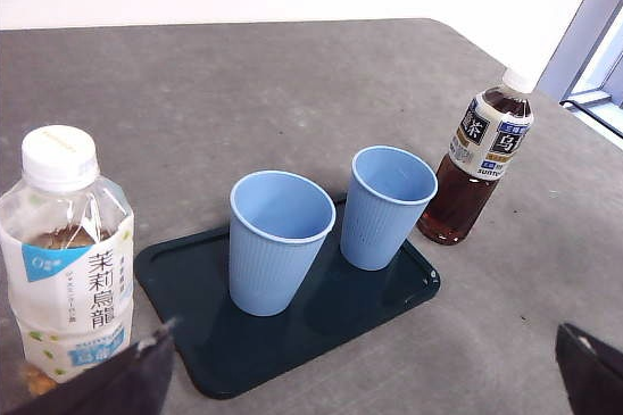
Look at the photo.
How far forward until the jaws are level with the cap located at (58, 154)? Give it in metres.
0.126
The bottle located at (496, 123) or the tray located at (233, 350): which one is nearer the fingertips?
tray
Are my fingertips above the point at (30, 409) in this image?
yes
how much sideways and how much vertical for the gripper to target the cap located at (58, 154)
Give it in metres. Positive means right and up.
-0.141, 0.016
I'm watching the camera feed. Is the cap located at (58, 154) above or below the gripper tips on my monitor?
above
